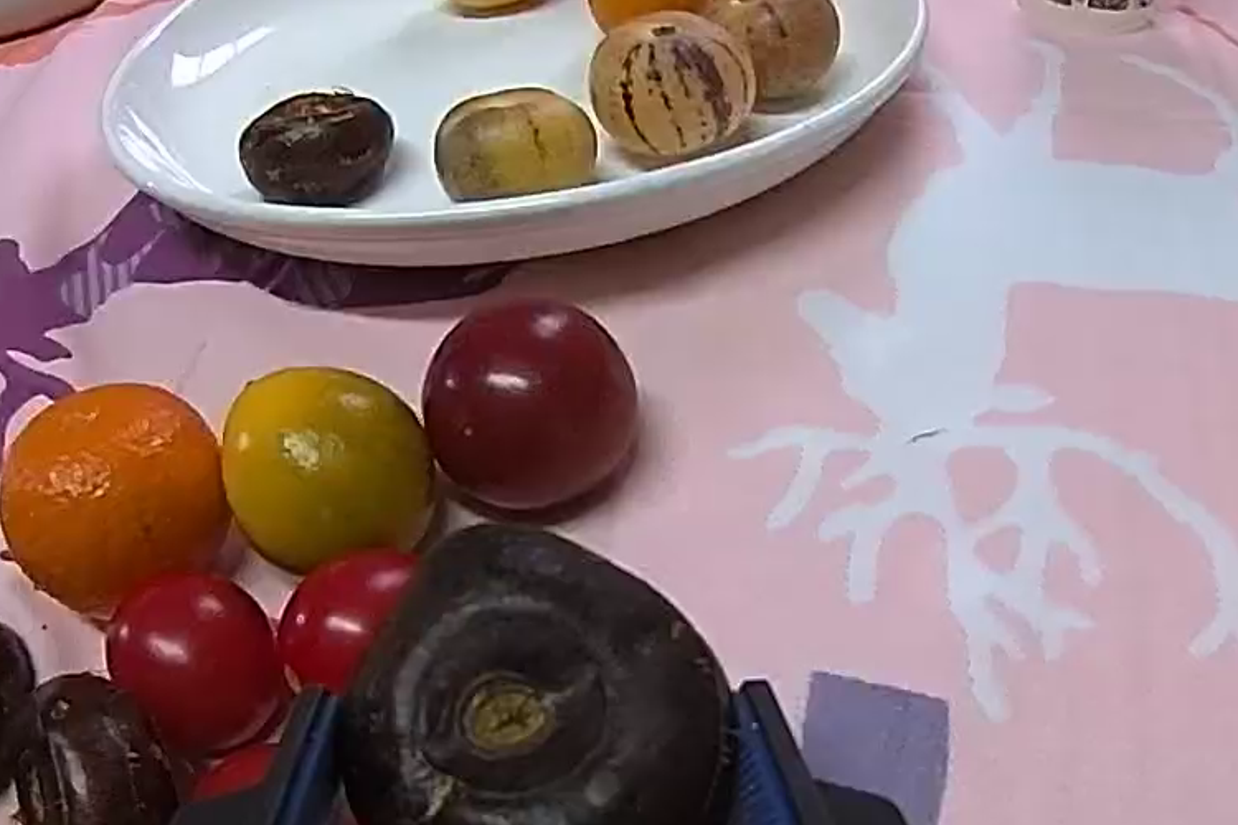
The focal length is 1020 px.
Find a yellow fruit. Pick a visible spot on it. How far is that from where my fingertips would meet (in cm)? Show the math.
Where the fingertips would meet: at (550, 733), depth ~ 12.9 cm
Yellow fruit: at (329, 467), depth ~ 17.0 cm
Forward = object depth - fingertip depth = 17.0 - 12.9 = 4.1 cm
Right of the fingertips ~ -3.7 cm
Down from the fingertips ~ -3.4 cm
Distance = sqrt(forward**2 + right**2 + down**2) = sqrt(4.1**2 + (-3.7)**2 + (-3.4)**2) = 6.5 cm
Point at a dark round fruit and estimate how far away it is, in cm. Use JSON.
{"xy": [532, 713], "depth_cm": 10.8}
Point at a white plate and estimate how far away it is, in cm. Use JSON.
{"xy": [339, 5], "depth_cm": 36.0}
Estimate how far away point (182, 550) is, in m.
0.175
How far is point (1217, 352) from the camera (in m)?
0.187
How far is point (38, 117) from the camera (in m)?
0.345
